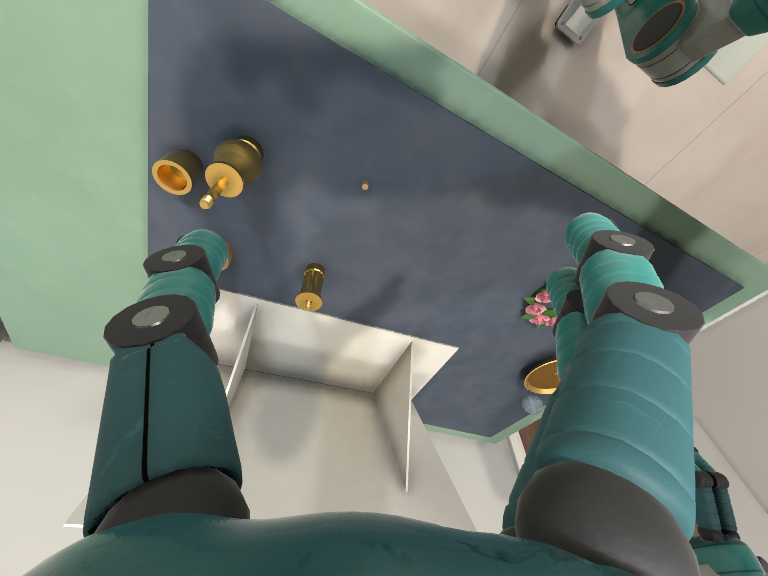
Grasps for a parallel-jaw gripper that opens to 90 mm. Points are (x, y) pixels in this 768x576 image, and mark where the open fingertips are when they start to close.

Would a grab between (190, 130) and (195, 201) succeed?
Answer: Yes

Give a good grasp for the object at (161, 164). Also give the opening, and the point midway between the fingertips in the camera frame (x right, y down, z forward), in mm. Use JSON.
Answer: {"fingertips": [[158, 142], [209, 188]], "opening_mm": 56, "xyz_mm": [-200, -123, 319]}

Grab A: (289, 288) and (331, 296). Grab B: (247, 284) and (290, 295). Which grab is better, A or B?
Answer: A

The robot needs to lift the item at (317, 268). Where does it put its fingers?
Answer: [[289, 286], [332, 295]]

